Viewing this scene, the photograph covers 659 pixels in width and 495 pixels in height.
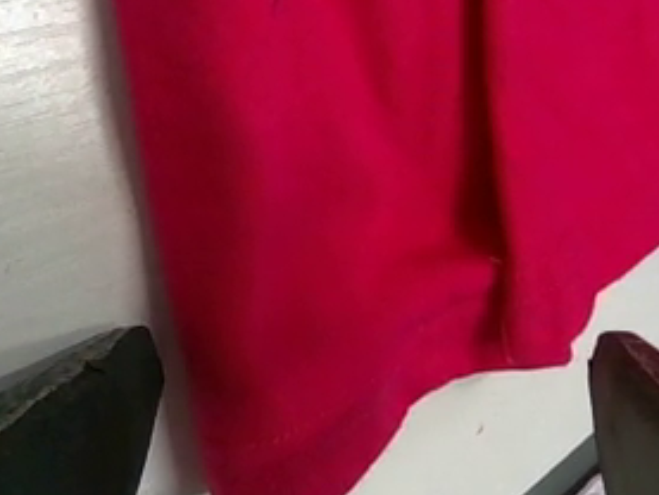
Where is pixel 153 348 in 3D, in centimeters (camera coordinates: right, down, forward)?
(-2.9, 1.7, 15.6)

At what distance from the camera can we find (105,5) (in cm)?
13.3

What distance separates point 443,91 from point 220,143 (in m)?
0.056

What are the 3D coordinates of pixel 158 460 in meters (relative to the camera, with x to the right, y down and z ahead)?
(-0.030, 0.037, 0.166)

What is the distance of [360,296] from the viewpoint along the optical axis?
0.171 metres

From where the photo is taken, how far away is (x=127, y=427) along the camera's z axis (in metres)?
0.144

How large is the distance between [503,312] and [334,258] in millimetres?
50

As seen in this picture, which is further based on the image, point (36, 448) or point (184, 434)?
point (184, 434)

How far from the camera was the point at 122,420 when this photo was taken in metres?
0.141

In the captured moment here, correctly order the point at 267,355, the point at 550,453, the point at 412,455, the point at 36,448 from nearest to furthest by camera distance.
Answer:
the point at 36,448 → the point at 267,355 → the point at 412,455 → the point at 550,453

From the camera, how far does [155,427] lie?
0.536 ft

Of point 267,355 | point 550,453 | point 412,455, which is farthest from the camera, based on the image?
point 550,453

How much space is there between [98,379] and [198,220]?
2.9 centimetres

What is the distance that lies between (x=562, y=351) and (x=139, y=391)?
102 mm

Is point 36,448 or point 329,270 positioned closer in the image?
point 36,448

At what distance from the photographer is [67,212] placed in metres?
0.139

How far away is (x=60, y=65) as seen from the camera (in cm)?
13.1

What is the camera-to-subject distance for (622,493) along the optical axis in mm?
127

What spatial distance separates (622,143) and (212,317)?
12.2 cm

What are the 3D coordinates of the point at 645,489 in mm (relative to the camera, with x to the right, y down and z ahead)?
(39, 30, 114)

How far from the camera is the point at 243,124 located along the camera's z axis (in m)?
0.141

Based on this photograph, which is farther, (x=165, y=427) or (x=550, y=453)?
(x=550, y=453)

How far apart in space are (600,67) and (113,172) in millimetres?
122
